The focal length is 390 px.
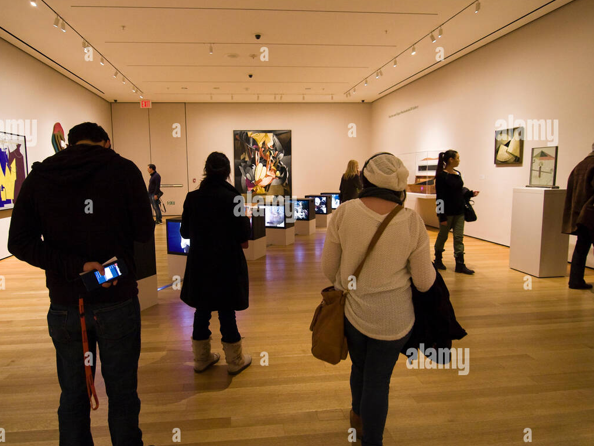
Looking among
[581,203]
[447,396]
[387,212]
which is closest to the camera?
[387,212]

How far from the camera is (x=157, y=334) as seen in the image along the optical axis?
371 cm

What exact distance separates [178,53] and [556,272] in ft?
26.4

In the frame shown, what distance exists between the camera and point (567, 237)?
233 inches

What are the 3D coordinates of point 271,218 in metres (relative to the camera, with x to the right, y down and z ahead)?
(-0.55, -0.09, 8.28)

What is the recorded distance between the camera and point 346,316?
188cm

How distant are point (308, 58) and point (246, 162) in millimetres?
6163

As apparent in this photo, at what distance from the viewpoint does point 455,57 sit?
9.84 m

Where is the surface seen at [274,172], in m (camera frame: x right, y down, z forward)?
(-0.91, -1.91, 15.13)

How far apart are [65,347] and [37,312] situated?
3490 mm

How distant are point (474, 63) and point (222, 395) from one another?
30.4 feet

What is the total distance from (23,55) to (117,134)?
6.42 m

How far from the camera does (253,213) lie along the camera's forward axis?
6.75 meters

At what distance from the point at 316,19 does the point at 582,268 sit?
5510 millimetres

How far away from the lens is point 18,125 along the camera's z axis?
25.0ft

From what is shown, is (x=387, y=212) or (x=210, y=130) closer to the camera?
(x=387, y=212)

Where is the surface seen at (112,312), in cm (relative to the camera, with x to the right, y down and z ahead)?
(-77, 37, 158)

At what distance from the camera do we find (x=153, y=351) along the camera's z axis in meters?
3.33

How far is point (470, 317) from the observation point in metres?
4.29

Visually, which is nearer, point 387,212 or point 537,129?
point 387,212

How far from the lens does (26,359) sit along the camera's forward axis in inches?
124

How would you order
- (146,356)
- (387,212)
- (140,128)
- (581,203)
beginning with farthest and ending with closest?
(140,128) → (581,203) → (146,356) → (387,212)

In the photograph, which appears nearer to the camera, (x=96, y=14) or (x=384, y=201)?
(x=384, y=201)
